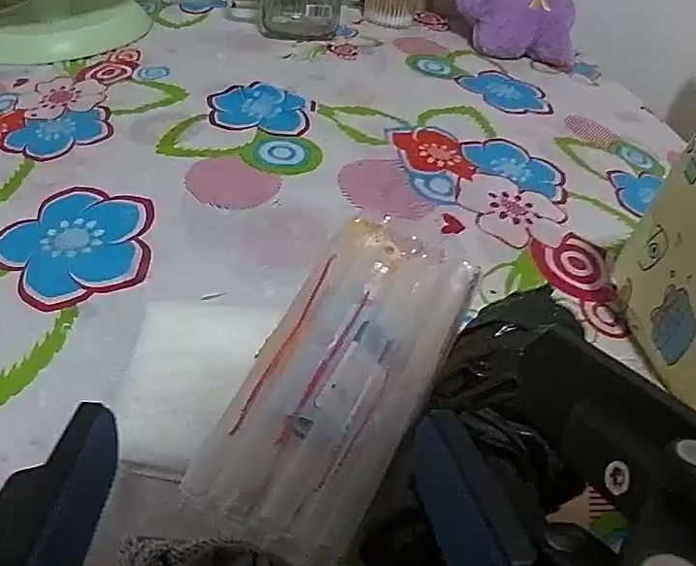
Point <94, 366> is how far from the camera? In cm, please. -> 21.4 centimetres
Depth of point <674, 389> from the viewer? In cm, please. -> 22.6 centimetres
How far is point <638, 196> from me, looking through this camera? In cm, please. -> 38.1 centimetres
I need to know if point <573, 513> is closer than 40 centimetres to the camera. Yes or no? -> Yes
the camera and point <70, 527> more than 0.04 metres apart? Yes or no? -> Yes
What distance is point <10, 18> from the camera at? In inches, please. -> 18.0 inches
